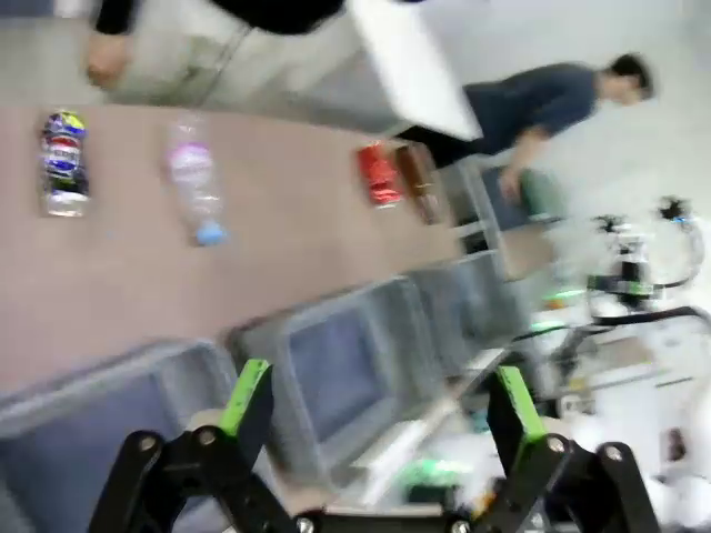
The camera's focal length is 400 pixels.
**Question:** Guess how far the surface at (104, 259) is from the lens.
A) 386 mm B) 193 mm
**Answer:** A)

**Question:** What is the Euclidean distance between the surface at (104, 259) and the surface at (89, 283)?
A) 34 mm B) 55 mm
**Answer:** A)

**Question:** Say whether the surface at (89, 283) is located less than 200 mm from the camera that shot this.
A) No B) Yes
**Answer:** A)

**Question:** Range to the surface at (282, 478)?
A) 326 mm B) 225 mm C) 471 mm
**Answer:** C)

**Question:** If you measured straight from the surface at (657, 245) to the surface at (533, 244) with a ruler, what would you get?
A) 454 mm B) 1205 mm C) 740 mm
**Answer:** B)

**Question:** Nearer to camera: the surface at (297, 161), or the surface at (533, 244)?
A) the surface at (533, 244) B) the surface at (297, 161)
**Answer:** B)

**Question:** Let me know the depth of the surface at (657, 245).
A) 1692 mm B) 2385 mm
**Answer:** B)

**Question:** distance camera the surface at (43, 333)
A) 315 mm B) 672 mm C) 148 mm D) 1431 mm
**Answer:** A)

